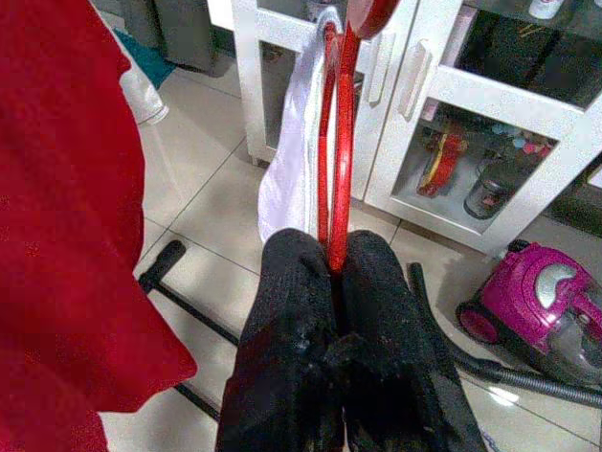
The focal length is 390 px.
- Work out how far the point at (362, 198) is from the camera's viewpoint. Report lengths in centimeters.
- 108.5 centimetres
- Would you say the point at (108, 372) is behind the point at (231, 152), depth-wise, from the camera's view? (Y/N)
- N
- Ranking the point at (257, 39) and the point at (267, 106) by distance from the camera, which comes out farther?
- the point at (267, 106)
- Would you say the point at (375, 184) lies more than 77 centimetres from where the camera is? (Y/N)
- Y
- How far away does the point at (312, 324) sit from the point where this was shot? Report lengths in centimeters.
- 6.4 centimetres
